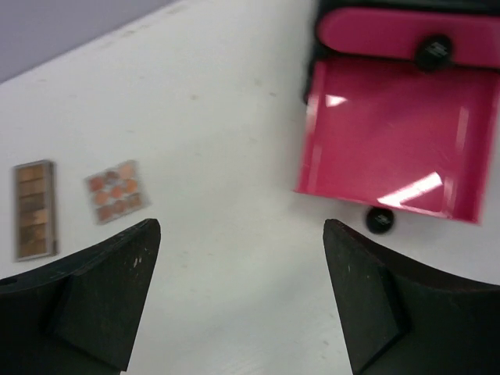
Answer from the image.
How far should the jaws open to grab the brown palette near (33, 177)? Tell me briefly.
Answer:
Approximately 0.052m.
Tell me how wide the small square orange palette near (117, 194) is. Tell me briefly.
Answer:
The small square orange palette near (117, 194): about 0.069m.
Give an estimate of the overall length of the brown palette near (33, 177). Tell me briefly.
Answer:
It comes to about 0.126m.
